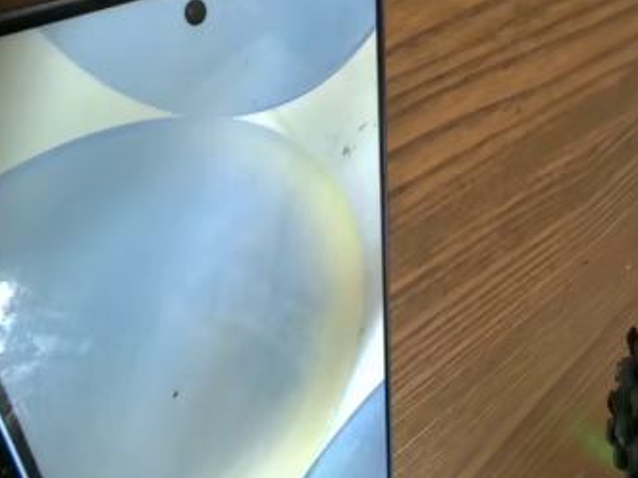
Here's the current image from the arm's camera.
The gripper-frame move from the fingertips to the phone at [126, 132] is 27mm left, 37mm up and 7mm forward.
